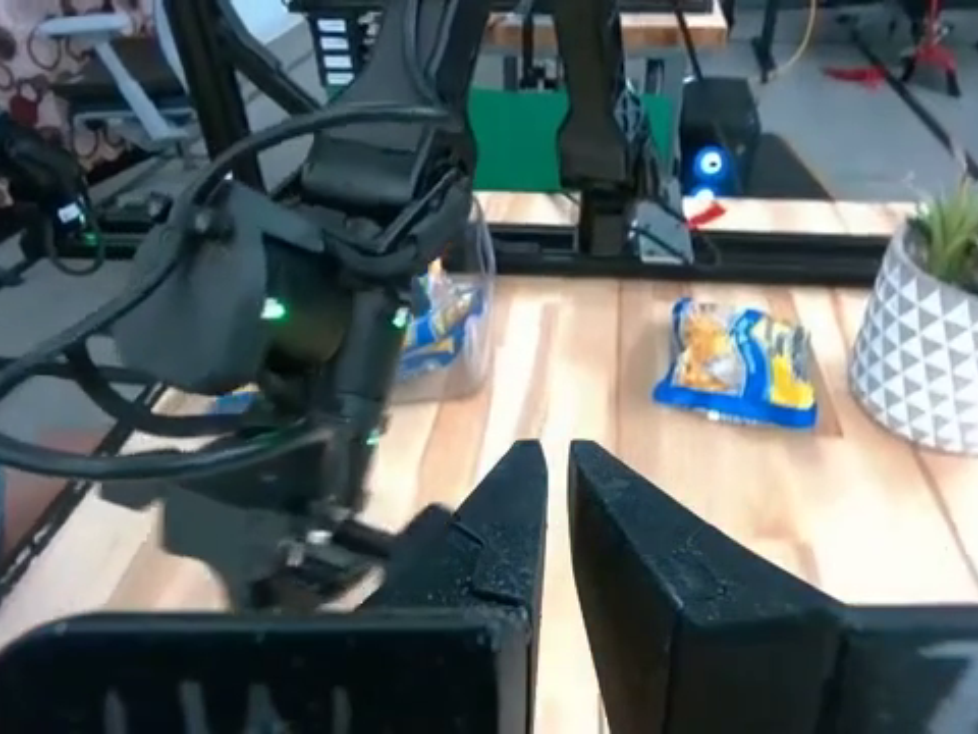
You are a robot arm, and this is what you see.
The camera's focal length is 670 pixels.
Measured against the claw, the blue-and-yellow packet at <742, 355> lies right.
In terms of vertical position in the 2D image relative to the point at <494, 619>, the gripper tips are further up.
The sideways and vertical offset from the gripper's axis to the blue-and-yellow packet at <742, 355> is 16.7 centimetres right and 11.3 centimetres down.
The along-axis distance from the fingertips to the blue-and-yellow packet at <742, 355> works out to 37.3 centimetres.
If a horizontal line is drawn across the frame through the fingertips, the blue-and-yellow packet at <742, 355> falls above it.
